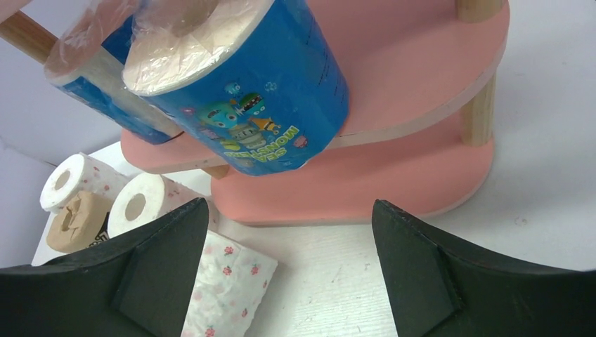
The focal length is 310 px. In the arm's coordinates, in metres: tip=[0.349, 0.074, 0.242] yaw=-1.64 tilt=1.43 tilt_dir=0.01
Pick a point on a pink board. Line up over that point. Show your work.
Pink board: at (421, 171)
Going straight down, the gripper lands at: (391, 284)
Error right in the picture ≈ 0.057 m
Error up in the picture ≈ 0.114 m
Picture right, in the arm's axes = (cos(yaw), sin(yaw)) = (cos(-1.64), sin(-1.64)) = (-0.069, -0.998)
Picture up, in the arm's axes = (-sin(yaw), cos(yaw)) = (0.998, -0.069)
Move = error right · picture right + error up · picture up = 0.057 · (-0.069, -0.998) + 0.114 · (0.998, -0.069) = (0.110, -0.065) m
Target = tip + move = (0.349, 0.074) + (0.110, -0.065) = (0.459, 0.009) m
Distance to move = √(0.110² + (-0.065)²) = 0.128 m
Lined up before the move (within 0.02 m)? 0.128 ≥ 0.02, so no
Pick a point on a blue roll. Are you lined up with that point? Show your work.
Blue roll: at (242, 78)
Going straight down, the gripper lands at: (391, 284)
Error right in the picture ≈ -0.006 m
Error up in the picture ≈ 0.053 m
Picture right, in the arm's axes = (cos(yaw), sin(yaw)) = (cos(-1.64), sin(-1.64)) = (-0.069, -0.998)
Picture up, in the arm's axes = (-sin(yaw), cos(yaw)) = (0.998, -0.069)
Move = error right · picture right + error up · picture up = -0.006 · (-0.069, -0.998) + 0.053 · (0.998, -0.069) = (0.053, 0.002) m
Target = tip + move = (0.349, 0.074) + (0.053, 0.002) = (0.402, 0.076) m
Distance to move = √(0.053² + 0.002²) = 0.053 m
Lined up (within 0.02 m)? 0.053 ≥ 0.02, so no
